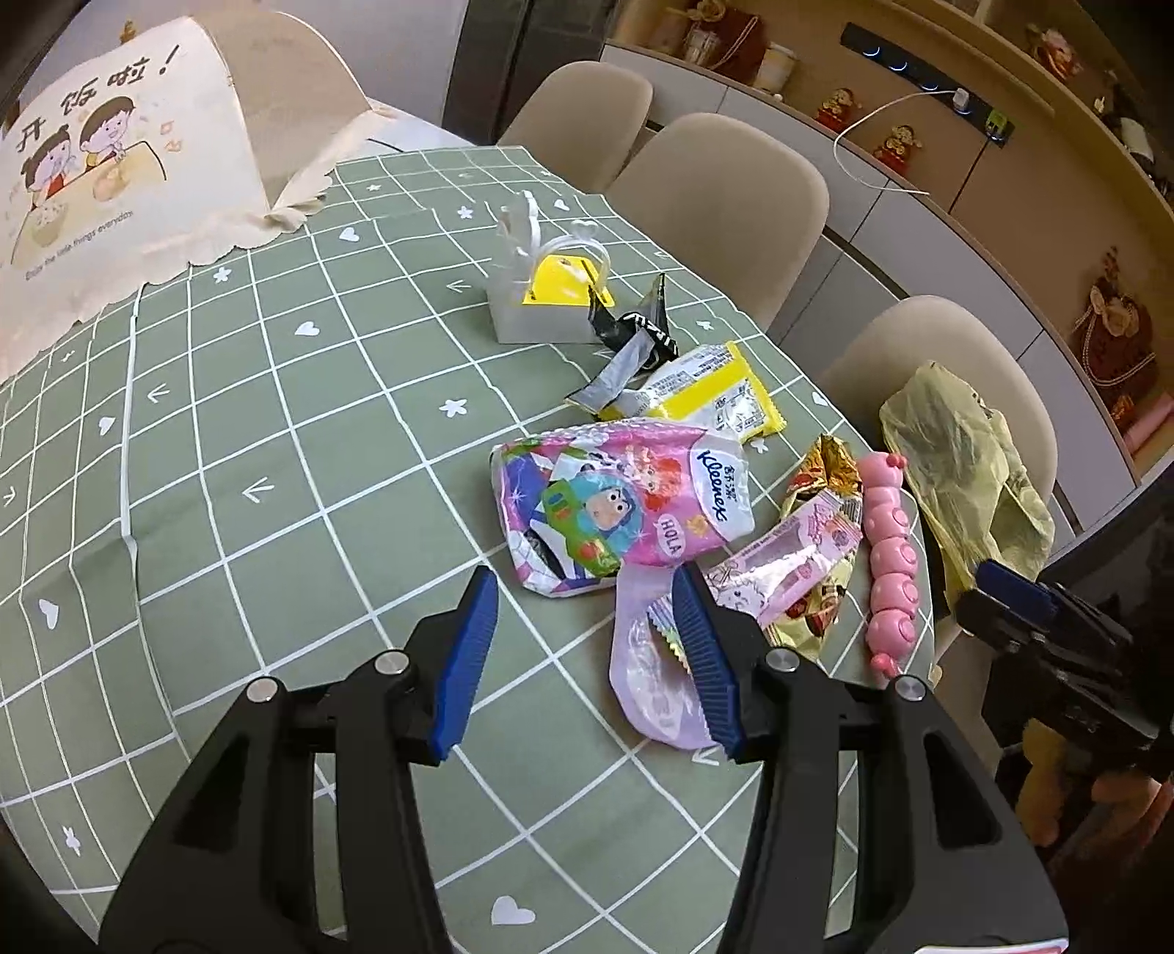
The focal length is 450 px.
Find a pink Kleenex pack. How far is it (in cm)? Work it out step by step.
Position in the image: (593, 498)
Endpoints: (608, 423), (640, 564)
Apparent size = sqrt((640 - 608)**2 + (564 - 423)**2) = 145 px
Real size ~ 6.0 cm
Distance = focal length * real size / apparent size = 450 * 6.0 / 145 = 18.6 cm
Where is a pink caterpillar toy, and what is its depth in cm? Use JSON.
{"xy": [890, 634], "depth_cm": 18.4}
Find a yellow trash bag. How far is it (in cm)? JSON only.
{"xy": [968, 461], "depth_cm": 25.4}
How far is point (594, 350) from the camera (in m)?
0.260
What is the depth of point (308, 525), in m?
0.156
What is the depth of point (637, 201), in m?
0.798
